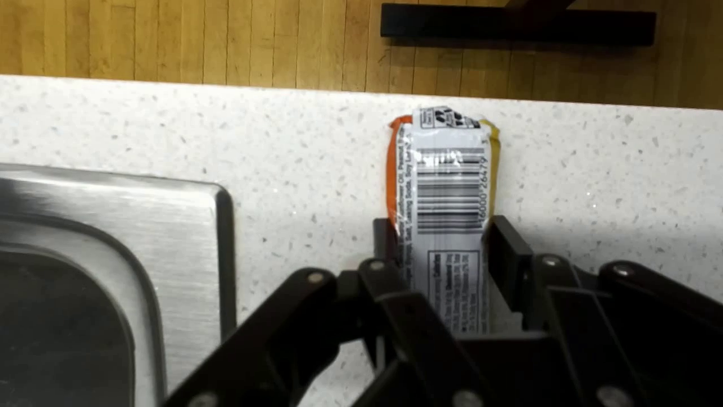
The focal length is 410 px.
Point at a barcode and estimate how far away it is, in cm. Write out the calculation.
Pixel: (450, 167)
Opposite edges: (451, 148), (451, 233)
Apparent size = 233 - 148 = 85 px
True size ~ 3.3 cm
Distance from the camera = focal length * true size / apparent size = 410 * 3.3 / 85 = 15.9 cm
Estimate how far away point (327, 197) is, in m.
0.18
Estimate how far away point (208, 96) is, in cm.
17.9
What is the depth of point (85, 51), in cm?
104.5
